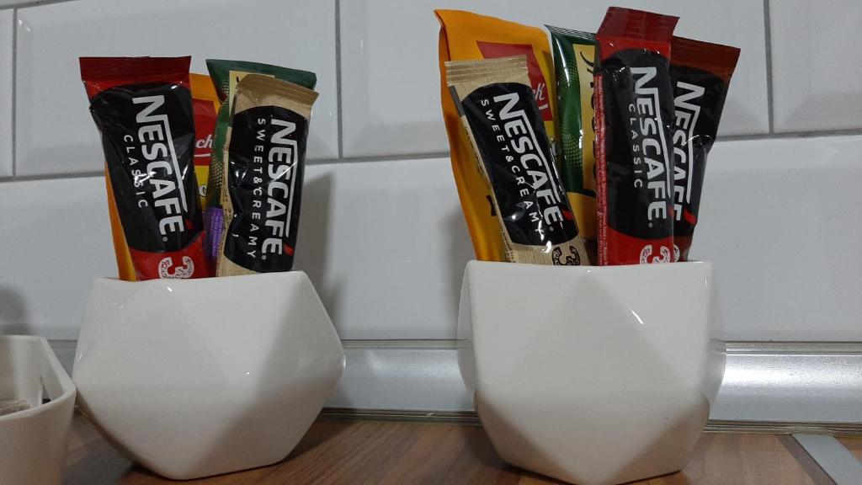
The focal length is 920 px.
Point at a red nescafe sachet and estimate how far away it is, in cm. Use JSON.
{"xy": [635, 138], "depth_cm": 36.7}
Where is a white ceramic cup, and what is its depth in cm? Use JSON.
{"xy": [205, 370], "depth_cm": 37.2}
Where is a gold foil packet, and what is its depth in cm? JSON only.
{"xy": [516, 161], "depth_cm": 38.3}
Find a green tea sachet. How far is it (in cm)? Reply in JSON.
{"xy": [577, 124], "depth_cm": 40.7}
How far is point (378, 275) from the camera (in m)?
0.510
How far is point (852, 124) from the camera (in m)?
0.467
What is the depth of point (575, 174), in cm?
40.5
